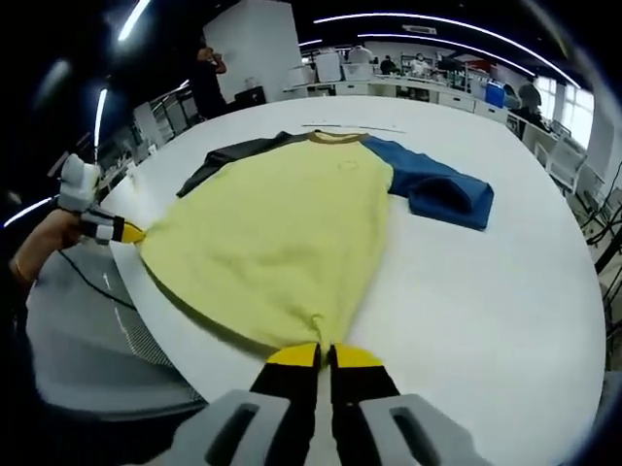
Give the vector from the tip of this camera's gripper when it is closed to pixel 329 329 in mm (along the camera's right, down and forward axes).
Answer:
(-6, 0, 6)

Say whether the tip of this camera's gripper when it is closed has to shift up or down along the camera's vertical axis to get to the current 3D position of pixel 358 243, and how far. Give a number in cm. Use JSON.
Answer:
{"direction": "up", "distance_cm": 6.1}

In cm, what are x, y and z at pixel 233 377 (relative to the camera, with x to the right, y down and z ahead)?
(-7.1, 10.4, 13.2)

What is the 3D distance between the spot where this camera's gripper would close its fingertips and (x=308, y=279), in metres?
0.056

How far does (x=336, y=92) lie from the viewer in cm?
185.2

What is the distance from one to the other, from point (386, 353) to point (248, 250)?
16.0 centimetres

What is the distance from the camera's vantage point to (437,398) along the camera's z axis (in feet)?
0.328

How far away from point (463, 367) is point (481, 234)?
0.154 m

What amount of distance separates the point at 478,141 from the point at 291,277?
0.585m

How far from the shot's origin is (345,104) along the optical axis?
0.688 meters

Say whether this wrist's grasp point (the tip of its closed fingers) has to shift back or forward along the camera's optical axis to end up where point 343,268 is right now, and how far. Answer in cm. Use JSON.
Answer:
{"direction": "forward", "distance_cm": 4.4}

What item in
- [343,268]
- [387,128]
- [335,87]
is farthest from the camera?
[335,87]

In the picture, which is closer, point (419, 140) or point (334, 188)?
point (334, 188)

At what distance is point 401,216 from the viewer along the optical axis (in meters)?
0.220

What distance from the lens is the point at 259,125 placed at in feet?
2.061

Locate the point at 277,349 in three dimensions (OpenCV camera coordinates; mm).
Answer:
(-33, 73, 136)

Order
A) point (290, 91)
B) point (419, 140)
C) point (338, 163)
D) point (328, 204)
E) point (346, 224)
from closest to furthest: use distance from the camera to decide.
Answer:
1. point (346, 224)
2. point (328, 204)
3. point (338, 163)
4. point (419, 140)
5. point (290, 91)

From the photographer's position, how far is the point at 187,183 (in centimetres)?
37.5

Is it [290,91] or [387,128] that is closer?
[387,128]

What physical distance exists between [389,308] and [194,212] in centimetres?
30.7

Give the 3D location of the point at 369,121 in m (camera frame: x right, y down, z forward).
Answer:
(0.133, -0.354, 0.476)

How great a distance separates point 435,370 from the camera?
0.376ft

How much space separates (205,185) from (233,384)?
365 mm

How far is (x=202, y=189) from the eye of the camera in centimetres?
34.1

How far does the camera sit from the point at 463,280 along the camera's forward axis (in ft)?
0.516

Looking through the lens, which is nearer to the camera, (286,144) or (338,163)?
(338,163)

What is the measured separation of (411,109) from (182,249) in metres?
0.830
